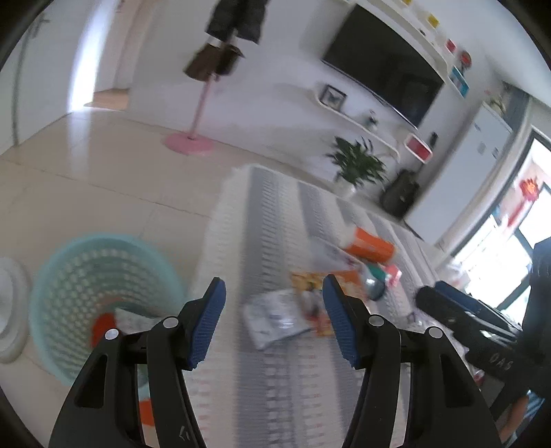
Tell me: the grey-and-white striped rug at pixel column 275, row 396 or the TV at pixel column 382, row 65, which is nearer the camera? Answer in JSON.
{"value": "grey-and-white striped rug"}
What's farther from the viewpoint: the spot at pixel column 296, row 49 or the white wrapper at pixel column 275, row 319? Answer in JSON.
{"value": "spot at pixel column 296, row 49"}
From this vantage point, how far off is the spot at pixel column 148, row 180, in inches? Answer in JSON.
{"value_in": 35.5}
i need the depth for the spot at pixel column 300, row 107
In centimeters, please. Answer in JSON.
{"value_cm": 142.3}
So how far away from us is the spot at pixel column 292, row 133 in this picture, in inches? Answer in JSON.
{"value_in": 61.7}
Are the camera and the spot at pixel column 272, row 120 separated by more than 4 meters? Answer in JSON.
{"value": false}
